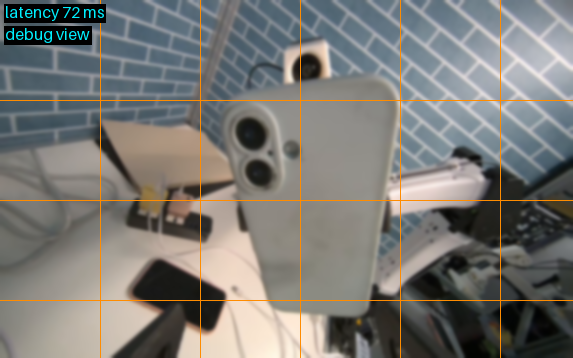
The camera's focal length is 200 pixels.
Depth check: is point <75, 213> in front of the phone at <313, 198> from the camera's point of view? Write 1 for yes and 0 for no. 0
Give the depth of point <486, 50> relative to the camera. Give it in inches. about 19.3 inches
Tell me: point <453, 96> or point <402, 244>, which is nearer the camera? point <402, 244>
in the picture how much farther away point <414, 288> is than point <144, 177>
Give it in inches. about 15.0 inches
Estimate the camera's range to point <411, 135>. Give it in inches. about 23.7 inches
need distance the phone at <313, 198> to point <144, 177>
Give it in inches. about 19.1 inches
